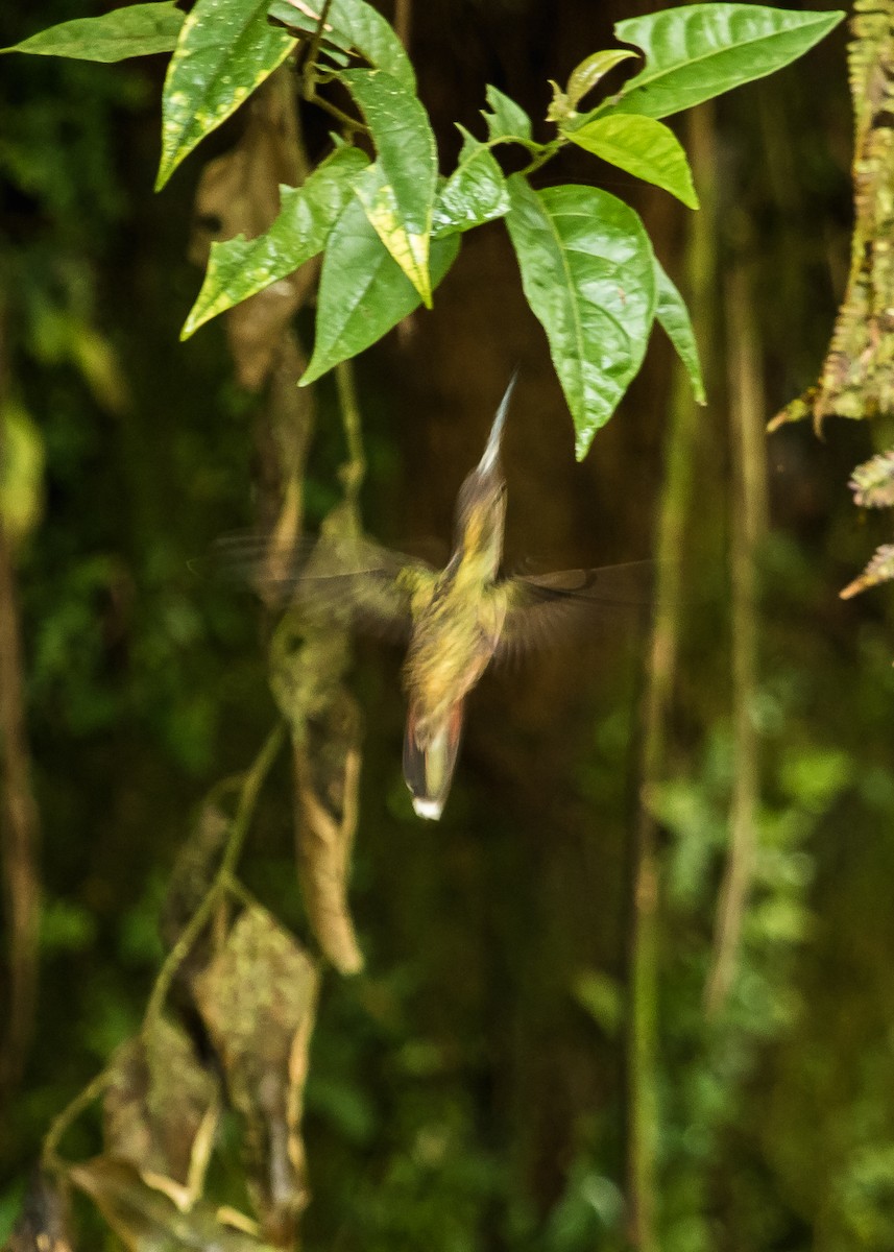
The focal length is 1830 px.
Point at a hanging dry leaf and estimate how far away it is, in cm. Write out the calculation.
Pixel: (249, 215)
Opposite edges: (251, 388), (272, 75)
Size in the image = √((272 - 251)² + (388 - 75)²) = 314 px
Physical size ≈ 9.5 cm
Distance from the camera = focal length · physical size / size in the image = 1830 · 9.5 / 314 = 55.4 cm
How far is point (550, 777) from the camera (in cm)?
84.0
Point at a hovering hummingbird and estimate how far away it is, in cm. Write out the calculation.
Pixel: (449, 612)
Opposite edges: (404, 774), (516, 376)
Size in the image = √((516 - 404)² + (774 - 376)²) = 413 px
Physical size ≈ 11.4 cm
Distance from the camera = focal length · physical size / size in the image = 1830 · 11.4 / 413 = 50.5 cm
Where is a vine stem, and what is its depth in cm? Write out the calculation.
Pixel: (180, 944)
Opposite edges: (53, 1165), (282, 722)
Size in the image = √((282 - 53)² + (1165 - 722)²) = 499 px
Physical size ≈ 15.6 cm
Distance from the camera = focal length · physical size / size in the image = 1830 · 15.6 / 499 = 57.2 cm
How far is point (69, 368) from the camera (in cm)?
83.0
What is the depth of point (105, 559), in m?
0.847
